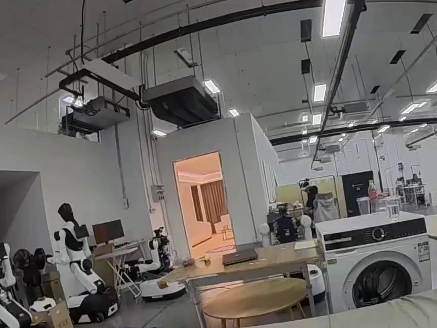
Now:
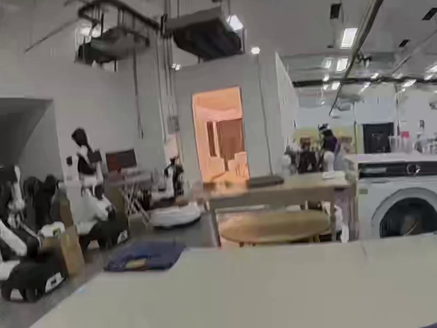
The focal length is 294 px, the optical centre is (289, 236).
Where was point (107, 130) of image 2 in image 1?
[93, 201]
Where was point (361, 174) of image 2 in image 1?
[328, 246]
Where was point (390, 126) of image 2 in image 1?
[369, 174]
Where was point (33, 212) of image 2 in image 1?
[24, 285]
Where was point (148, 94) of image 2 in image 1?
[131, 163]
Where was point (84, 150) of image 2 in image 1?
[71, 224]
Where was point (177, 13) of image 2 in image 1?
[155, 82]
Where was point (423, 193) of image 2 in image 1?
[391, 255]
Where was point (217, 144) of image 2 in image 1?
[202, 207]
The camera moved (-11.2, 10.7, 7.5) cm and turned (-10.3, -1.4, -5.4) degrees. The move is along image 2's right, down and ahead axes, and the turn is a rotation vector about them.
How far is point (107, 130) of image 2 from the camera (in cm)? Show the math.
Same point in image 1: (93, 201)
Lens distortion: too large to triangulate
Depth ≈ 464.1 cm
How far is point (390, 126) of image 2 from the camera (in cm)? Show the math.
Same point in image 1: (369, 174)
Lens distortion: too large to triangulate
Depth ≈ 714.4 cm
